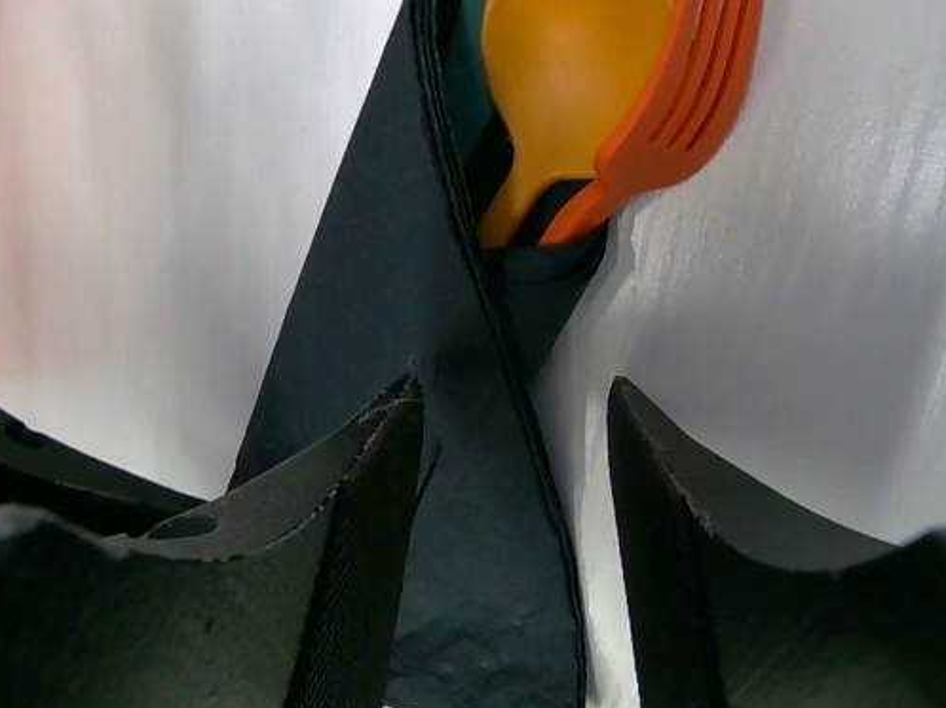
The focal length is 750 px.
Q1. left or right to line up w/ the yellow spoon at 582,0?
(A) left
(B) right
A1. (B) right

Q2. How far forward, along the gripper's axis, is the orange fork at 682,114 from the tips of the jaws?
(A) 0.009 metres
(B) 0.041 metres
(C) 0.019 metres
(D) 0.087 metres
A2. (C) 0.019 metres

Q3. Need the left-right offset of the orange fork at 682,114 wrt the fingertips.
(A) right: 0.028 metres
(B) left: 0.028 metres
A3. (A) right: 0.028 metres

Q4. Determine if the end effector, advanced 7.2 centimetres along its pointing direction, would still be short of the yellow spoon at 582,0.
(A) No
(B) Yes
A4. (A) No

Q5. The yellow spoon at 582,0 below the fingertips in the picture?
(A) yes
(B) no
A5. (B) no

